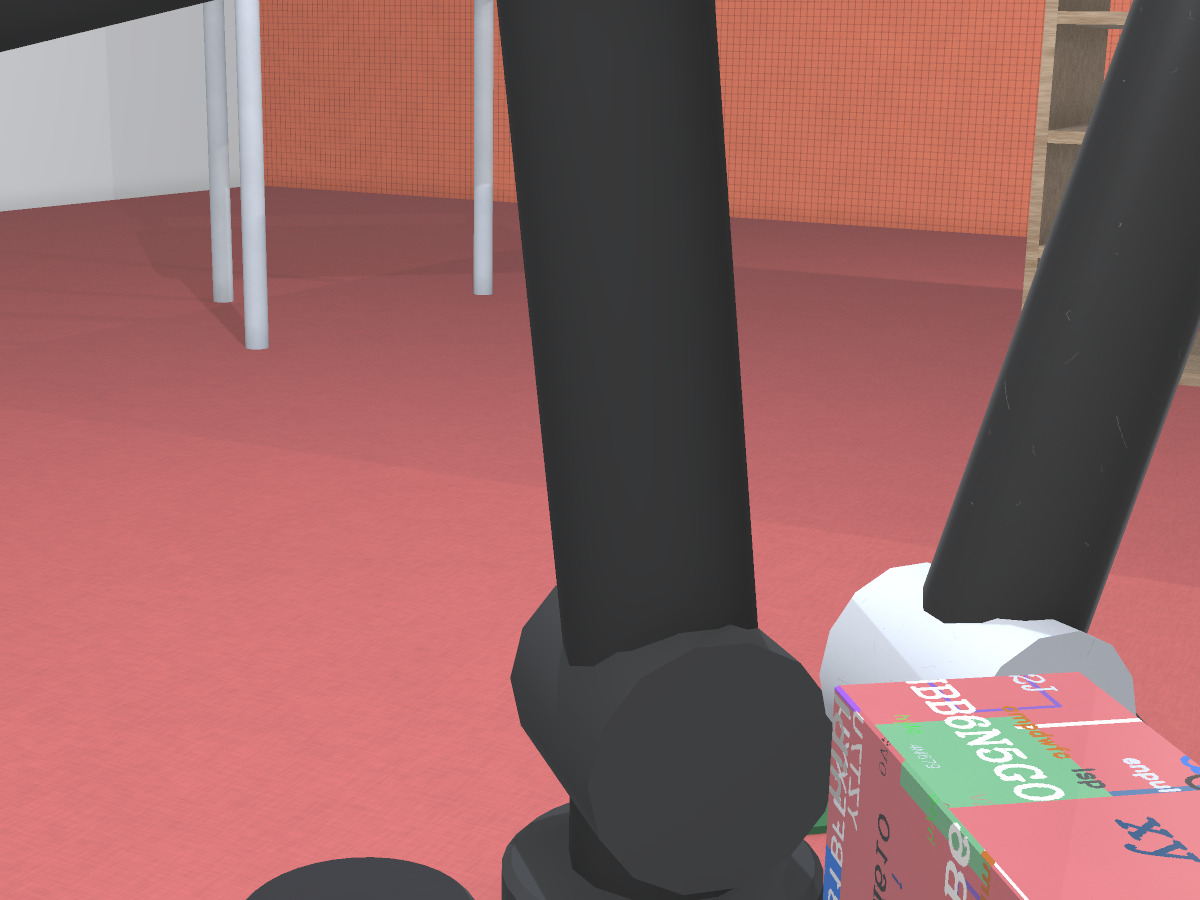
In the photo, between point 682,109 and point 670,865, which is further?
point 670,865

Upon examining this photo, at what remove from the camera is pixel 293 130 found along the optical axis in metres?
4.157

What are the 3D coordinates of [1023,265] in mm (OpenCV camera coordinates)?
(748, -326, 2942)

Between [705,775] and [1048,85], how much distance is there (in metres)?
1.456

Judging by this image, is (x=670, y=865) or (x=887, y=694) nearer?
(x=887, y=694)

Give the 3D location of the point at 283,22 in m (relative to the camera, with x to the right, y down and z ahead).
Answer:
(-0.780, -1.053, 4.105)

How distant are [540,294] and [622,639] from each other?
5.30 inches

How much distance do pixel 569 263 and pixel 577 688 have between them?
0.166 metres

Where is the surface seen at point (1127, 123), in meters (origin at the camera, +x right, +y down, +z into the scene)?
(0.149, -0.092, 0.471)

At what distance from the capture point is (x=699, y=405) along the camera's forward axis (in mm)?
613

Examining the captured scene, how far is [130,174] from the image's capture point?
383.0cm

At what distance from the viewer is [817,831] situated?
796 millimetres

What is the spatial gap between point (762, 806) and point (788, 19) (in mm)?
3093

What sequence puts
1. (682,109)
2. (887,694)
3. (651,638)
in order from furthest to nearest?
(651,638) → (682,109) → (887,694)

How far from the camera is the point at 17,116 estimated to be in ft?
11.504

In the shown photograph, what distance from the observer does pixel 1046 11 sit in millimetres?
1883

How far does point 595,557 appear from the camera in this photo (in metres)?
0.630

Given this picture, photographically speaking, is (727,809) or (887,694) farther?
(727,809)

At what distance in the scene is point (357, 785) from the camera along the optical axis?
838mm

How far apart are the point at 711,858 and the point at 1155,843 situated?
0.352m

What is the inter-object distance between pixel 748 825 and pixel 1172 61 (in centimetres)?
32.5

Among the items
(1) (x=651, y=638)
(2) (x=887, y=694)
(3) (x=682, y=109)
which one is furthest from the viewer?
(1) (x=651, y=638)

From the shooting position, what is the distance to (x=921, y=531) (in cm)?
130.1
